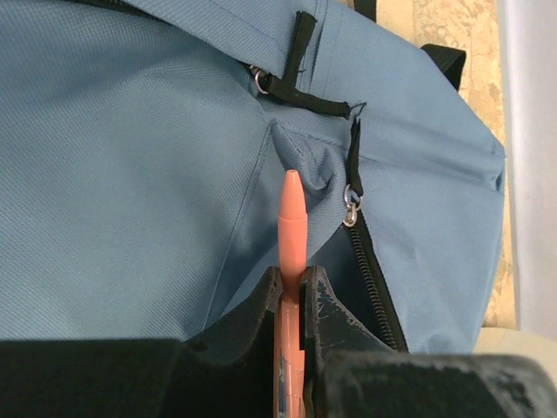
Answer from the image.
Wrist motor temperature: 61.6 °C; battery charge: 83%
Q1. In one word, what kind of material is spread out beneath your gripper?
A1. Fabric

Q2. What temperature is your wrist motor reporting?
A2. My wrist motor is reporting 61.6 °C.

Q3. What distance is there between the point at (239, 178) and the zipper at (375, 279)?
A3. roughly 3.0 inches

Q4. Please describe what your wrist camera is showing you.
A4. My dark gripper fingers are closed around a slim, salmon-orange object that looks like a pen or marker. Behind it is a blue-grey fabric item, possibly a pouch or bag, with black zipper trim and metal pulls. A tan, speckled surface and a pale edge show on the right.

Q5. Of the point at (239, 178) and the salmon pen at (291, 217), which is a longer way from the camera?
A5. the point at (239, 178)

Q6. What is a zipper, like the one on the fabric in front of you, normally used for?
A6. A zipper is normally used to open and close an opening in fabric.

